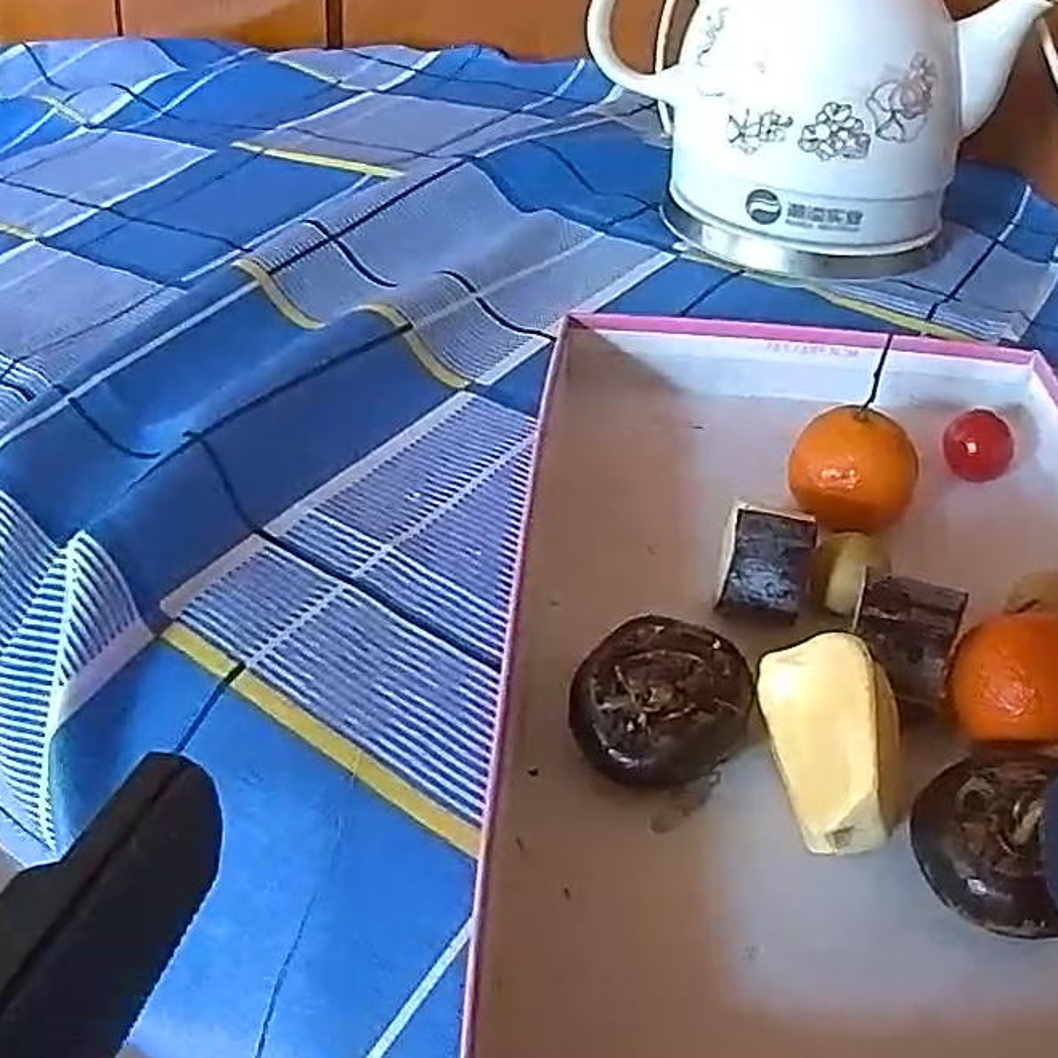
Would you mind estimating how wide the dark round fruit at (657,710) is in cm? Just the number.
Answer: 4.2
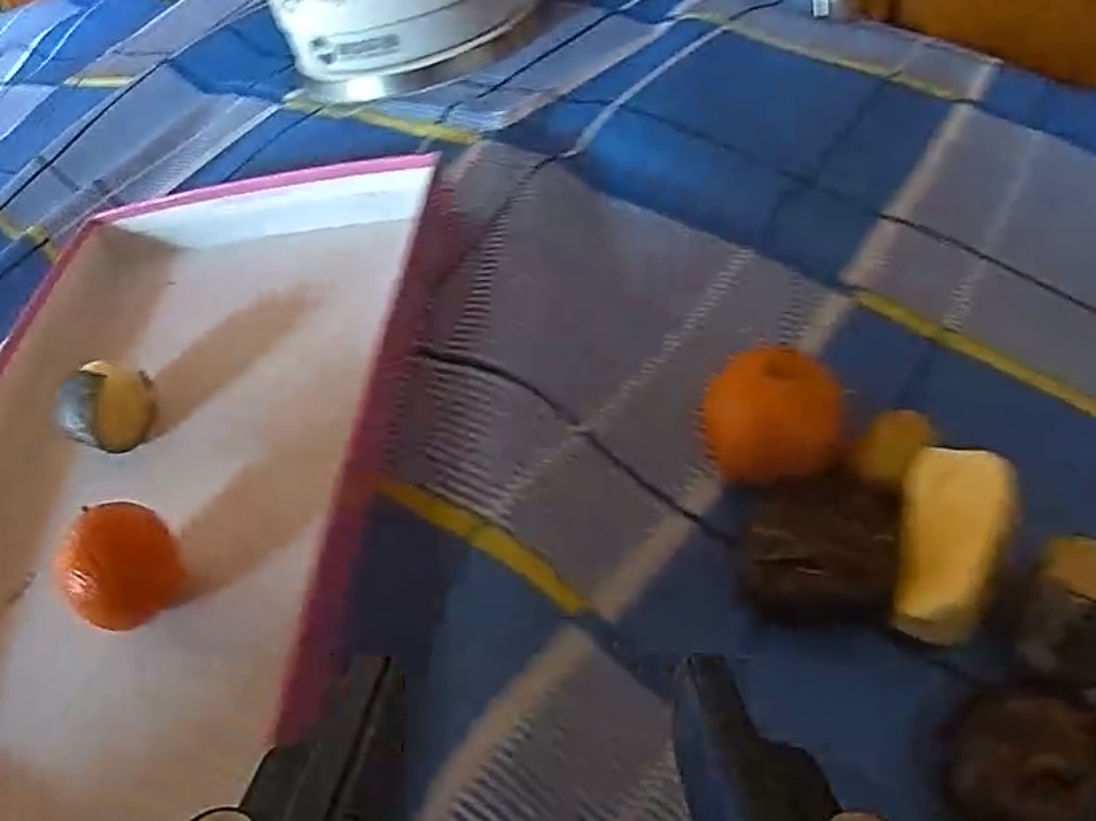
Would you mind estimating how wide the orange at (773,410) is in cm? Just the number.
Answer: 4.0
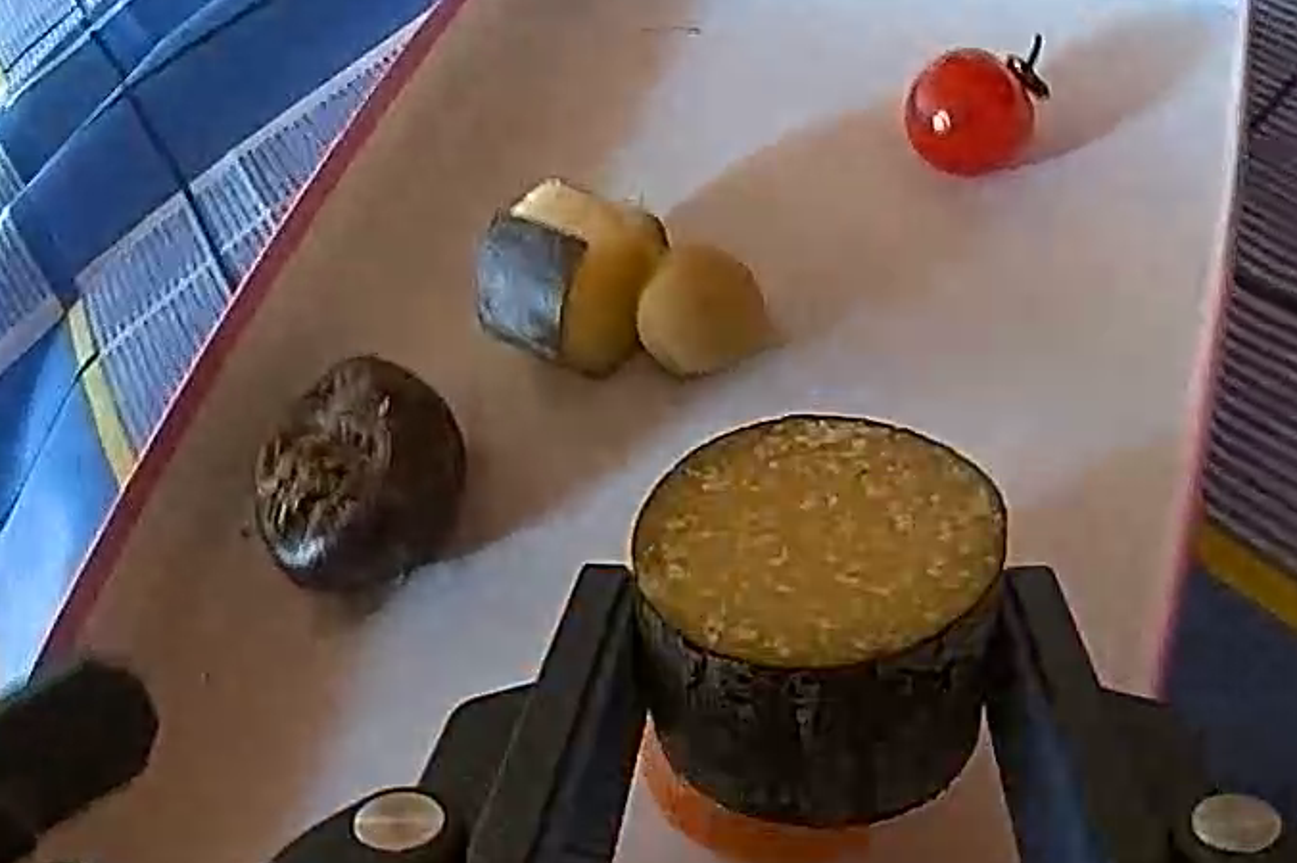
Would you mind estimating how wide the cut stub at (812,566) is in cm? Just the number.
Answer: 3.2
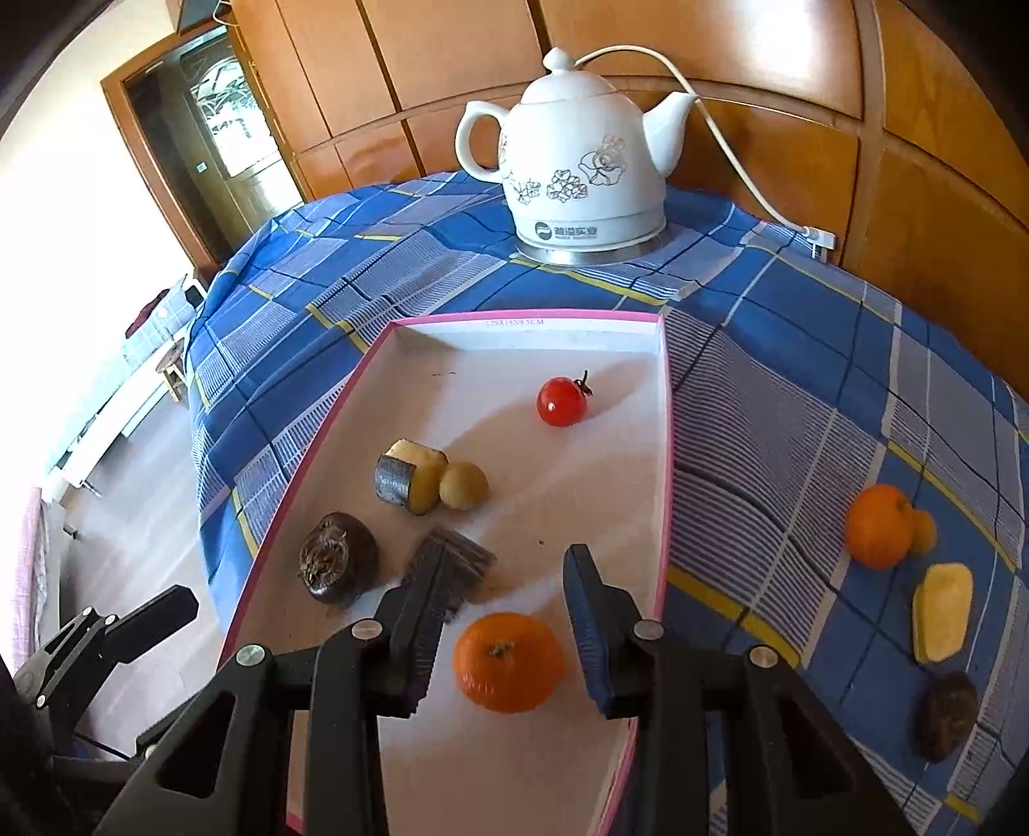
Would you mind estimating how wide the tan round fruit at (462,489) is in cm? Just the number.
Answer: 2.3
